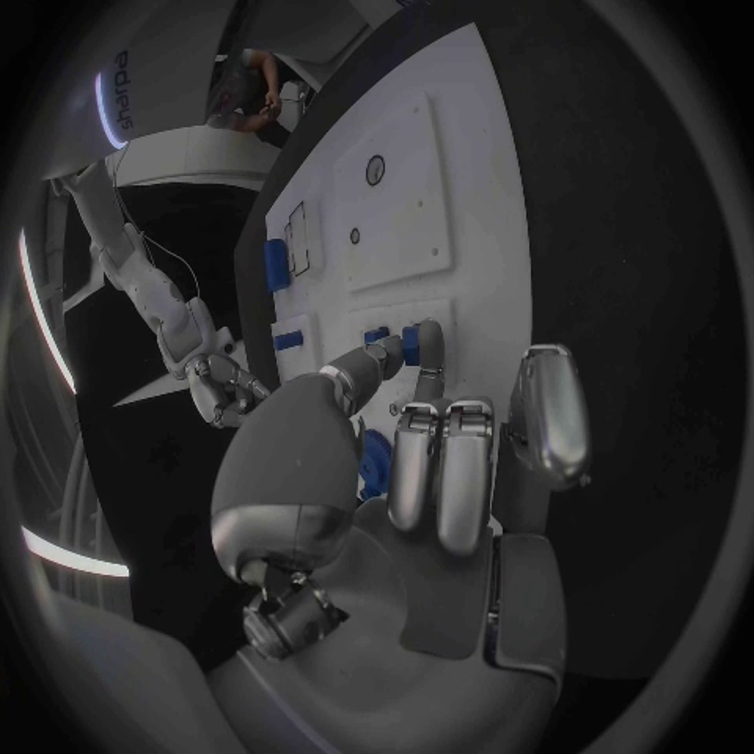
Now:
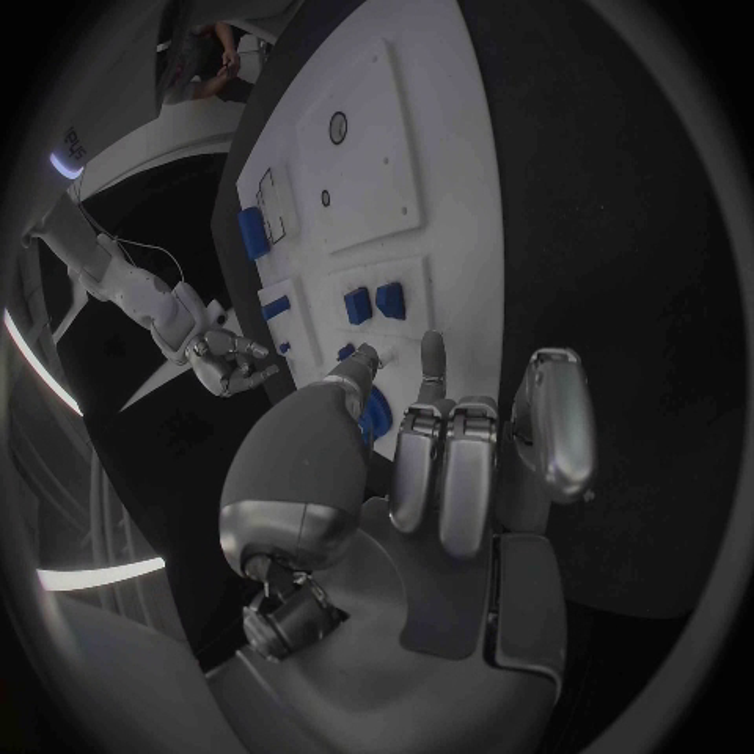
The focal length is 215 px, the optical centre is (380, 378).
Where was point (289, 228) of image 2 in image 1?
[314, 263]
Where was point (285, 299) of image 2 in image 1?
[298, 334]
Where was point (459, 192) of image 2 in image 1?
[488, 238]
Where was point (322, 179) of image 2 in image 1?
[354, 218]
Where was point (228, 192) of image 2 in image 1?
[256, 223]
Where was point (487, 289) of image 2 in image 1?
[513, 334]
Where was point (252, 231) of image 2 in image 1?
[275, 262]
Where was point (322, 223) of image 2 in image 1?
[348, 261]
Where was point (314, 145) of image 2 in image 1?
[350, 184]
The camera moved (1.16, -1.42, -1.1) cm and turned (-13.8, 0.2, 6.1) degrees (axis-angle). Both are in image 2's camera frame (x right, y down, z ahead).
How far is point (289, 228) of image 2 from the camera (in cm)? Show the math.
Match in image 1: (314, 263)
Lens distortion: too large to triangulate
Estimated depth: about 20.4 cm
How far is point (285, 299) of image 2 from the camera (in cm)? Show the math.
Match in image 1: (298, 334)
Lens distortion: too large to triangulate
Estimated depth: about 26.7 cm
